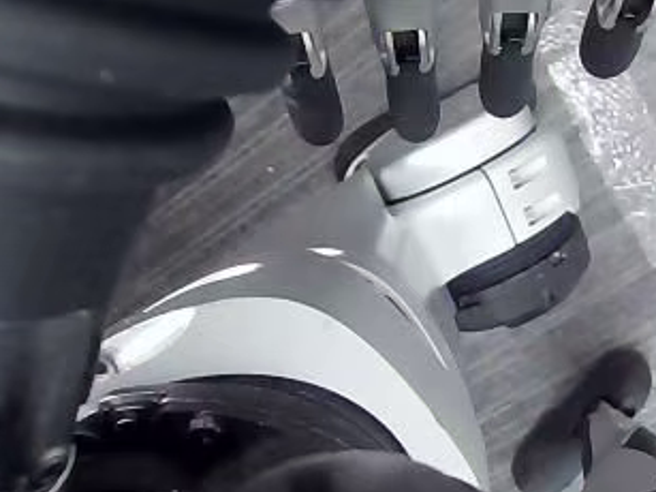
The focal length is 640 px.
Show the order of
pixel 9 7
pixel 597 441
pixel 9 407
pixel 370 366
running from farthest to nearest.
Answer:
pixel 597 441 > pixel 370 366 > pixel 9 407 > pixel 9 7

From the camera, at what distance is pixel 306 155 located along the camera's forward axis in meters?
0.642

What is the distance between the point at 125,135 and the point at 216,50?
0.041 feet

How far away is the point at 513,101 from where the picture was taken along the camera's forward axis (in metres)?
0.209

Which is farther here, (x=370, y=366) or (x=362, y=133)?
(x=362, y=133)

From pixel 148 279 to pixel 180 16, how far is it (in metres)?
0.641

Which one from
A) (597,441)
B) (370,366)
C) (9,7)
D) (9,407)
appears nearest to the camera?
(9,7)

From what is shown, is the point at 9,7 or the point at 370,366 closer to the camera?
the point at 9,7

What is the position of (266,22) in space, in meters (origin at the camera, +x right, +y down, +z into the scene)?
(-0.006, -0.022, 0.072)

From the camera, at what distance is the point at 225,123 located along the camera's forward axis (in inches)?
3.12

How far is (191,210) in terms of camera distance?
666 mm

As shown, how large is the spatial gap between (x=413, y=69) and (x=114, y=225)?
143mm

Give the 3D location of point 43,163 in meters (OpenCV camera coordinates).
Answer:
(-0.027, -0.007, 0.067)

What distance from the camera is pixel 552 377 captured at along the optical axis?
0.624 m

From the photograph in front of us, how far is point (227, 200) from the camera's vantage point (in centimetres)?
66.0

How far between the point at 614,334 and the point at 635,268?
2.65 inches

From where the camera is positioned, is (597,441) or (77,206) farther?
(597,441)

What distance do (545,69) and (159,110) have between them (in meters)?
0.588

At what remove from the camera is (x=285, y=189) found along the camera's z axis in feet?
2.131

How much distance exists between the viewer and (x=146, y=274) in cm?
68.0

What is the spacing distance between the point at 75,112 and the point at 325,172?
1.895 ft

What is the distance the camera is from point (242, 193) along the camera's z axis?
65.6 cm

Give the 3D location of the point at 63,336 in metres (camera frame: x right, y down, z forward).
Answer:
(-0.033, 0.012, 0.085)
